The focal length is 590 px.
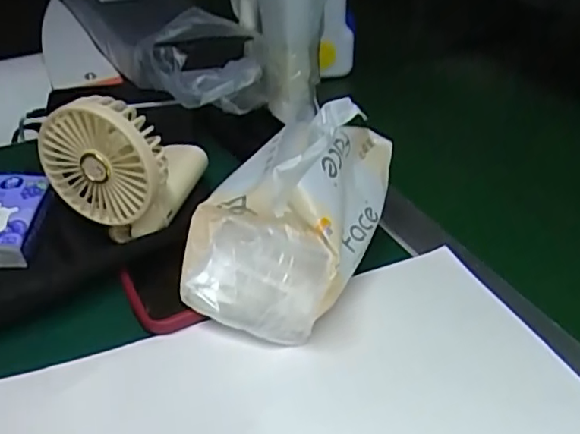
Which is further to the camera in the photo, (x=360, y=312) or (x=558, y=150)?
(x=558, y=150)

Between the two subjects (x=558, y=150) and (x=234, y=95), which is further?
(x=558, y=150)

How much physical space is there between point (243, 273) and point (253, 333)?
0.125 feet

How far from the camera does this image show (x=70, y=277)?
0.386 meters

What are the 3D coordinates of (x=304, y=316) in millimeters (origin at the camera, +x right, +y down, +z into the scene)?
(9, 60, 351)

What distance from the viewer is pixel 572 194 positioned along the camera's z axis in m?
1.160

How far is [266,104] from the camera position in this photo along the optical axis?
59.2cm

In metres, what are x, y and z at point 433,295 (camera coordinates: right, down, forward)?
(0.095, 0.052, 0.389)

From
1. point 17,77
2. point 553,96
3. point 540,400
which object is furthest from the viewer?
point 553,96

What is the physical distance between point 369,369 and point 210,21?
0.388 metres

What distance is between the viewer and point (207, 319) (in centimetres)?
38.4

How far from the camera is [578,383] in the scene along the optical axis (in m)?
0.348

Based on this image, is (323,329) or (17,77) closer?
(323,329)

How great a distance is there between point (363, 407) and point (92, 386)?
164mm

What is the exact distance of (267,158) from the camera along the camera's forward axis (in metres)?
0.414

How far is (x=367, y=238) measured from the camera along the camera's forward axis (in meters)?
0.412

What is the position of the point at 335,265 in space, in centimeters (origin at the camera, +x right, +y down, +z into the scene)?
(2.6, 2.8, 34.4)

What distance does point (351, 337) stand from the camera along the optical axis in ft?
1.221

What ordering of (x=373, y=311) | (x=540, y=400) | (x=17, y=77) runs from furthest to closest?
(x=17, y=77) → (x=373, y=311) → (x=540, y=400)

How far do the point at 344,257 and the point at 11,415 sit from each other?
220 mm

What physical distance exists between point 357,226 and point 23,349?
23.2 centimetres

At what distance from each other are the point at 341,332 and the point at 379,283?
0.061 metres

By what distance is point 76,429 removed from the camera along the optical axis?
0.342 metres
